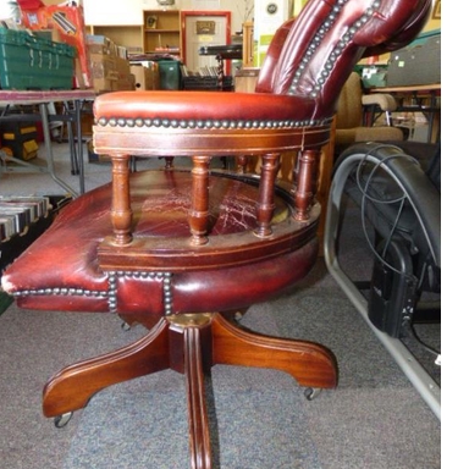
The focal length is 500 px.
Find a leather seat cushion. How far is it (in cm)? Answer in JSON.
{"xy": [154, 218], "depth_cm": 94.7}
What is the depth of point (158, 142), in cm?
78.9
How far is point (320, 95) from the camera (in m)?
0.89
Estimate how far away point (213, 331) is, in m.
1.17
